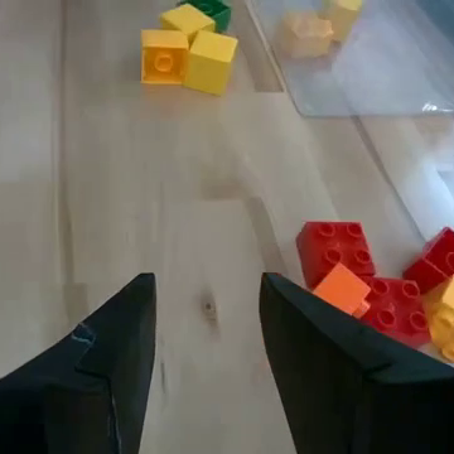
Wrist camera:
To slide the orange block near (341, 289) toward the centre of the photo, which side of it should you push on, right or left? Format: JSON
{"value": "right"}
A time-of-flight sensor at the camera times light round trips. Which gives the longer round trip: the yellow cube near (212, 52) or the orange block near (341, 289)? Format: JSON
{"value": "the yellow cube"}
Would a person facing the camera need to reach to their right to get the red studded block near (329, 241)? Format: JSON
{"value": "no"}
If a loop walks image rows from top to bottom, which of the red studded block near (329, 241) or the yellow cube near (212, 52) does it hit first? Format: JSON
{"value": "the yellow cube"}
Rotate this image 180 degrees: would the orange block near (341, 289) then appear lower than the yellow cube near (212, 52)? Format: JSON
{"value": "no"}
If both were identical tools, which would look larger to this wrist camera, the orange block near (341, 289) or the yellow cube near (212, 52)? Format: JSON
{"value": "the orange block"}
